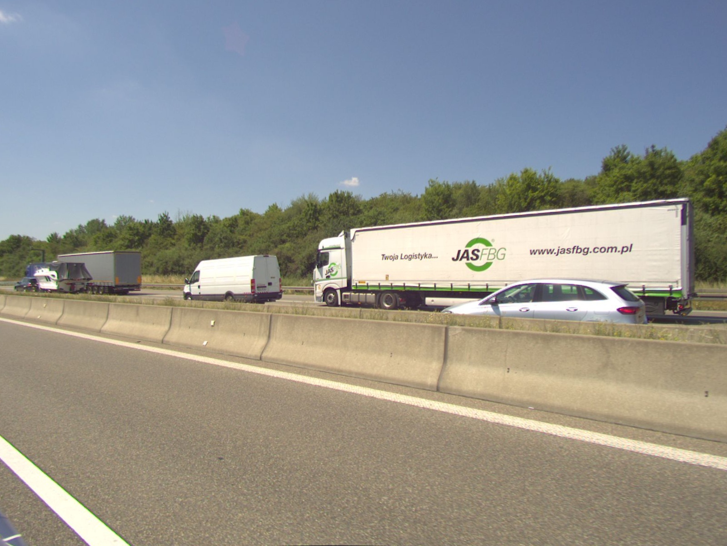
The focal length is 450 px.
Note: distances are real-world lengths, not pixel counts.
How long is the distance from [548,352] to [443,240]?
1477 cm

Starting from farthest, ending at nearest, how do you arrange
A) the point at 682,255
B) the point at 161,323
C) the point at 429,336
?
the point at 682,255, the point at 161,323, the point at 429,336

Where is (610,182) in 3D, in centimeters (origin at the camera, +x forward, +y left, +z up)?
(3778, -1981, 708)

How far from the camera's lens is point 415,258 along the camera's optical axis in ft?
67.5

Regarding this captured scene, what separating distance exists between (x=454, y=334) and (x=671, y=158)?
3811 centimetres

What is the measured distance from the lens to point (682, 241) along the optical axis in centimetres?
1474

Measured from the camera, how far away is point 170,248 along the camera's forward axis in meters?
77.5

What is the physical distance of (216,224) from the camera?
76.8m

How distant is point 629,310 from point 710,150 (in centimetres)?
3227

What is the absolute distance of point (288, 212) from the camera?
64701mm

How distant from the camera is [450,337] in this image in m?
5.95

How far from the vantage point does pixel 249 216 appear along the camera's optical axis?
70259 mm

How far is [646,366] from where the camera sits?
4.69m

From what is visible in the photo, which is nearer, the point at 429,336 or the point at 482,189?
the point at 429,336

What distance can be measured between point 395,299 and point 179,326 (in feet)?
42.0

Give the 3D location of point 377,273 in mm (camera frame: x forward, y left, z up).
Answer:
(21938, -667, -28)

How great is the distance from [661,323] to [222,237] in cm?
6103

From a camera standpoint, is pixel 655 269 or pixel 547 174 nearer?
pixel 655 269

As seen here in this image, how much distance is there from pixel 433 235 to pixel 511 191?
25.7 meters

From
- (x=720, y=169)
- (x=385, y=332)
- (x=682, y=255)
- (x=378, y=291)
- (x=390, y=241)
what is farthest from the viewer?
(x=720, y=169)

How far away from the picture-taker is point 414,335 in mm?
6241

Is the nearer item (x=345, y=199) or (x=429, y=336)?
(x=429, y=336)

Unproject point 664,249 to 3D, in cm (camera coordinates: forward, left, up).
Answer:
(1501, -950, 73)
